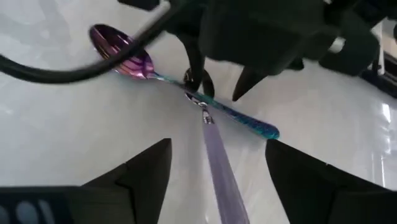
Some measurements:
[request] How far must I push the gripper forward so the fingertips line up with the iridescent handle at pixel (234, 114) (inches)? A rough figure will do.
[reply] 4 in
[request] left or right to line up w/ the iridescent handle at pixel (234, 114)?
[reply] right
